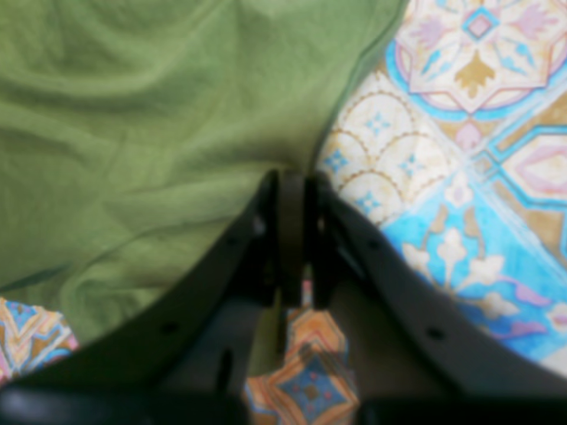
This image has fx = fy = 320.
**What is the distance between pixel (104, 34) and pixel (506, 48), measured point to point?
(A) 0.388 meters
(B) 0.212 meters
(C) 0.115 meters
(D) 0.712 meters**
(B)

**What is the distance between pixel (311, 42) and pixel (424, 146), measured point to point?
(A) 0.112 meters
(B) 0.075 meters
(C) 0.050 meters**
(B)

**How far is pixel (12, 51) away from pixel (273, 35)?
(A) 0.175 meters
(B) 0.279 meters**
(A)

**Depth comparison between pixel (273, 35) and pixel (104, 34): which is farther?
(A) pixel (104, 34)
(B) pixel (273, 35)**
(A)

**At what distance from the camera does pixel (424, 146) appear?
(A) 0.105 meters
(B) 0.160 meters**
(B)

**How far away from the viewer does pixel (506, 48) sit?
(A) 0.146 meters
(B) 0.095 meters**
(A)

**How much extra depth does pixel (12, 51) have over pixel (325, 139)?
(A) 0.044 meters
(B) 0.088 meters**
(A)

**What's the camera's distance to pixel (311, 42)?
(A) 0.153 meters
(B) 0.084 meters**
(A)

